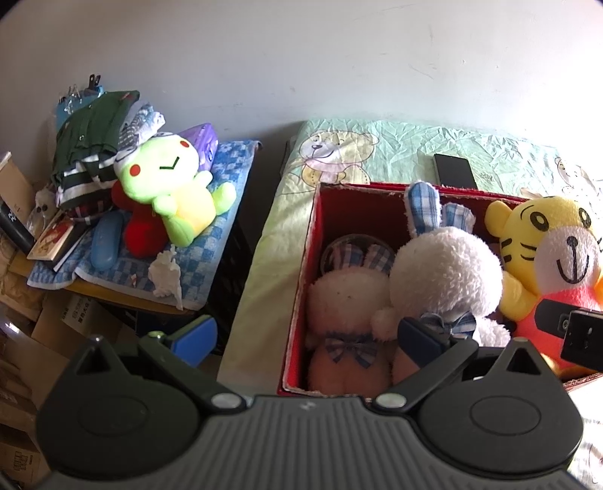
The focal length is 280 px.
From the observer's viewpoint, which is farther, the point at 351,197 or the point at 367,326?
the point at 351,197

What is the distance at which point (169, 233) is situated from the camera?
340mm

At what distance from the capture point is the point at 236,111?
0.59m

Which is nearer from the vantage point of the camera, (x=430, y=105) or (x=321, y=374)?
(x=321, y=374)

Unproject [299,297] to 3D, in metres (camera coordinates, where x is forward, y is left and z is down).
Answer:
(0.184, 0.008, 0.030)

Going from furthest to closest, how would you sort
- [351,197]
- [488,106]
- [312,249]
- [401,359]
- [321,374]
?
[488,106] > [351,197] > [312,249] > [321,374] > [401,359]

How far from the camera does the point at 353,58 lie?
0.47 metres

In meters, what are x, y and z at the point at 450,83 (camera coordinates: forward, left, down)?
(0.464, -0.294, -0.356)

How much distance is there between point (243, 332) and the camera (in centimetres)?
30.6

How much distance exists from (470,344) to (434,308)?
0.07 meters

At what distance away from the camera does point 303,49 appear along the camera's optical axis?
1.521 ft

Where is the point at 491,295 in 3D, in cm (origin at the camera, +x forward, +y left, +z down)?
(14.0, -10.7, 2.6)

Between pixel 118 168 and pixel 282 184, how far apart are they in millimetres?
263

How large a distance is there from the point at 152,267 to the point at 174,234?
64 millimetres

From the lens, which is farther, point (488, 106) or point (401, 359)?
point (488, 106)

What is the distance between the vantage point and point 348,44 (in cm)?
44.3

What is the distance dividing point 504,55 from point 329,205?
543mm

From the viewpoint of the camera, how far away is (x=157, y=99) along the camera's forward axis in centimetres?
56.7

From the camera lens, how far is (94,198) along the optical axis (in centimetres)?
43.3

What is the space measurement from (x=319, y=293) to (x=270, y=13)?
21.47 inches

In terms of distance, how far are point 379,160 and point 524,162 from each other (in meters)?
0.35

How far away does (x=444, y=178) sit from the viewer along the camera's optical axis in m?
0.42

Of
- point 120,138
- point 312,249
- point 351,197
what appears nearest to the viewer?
point 312,249
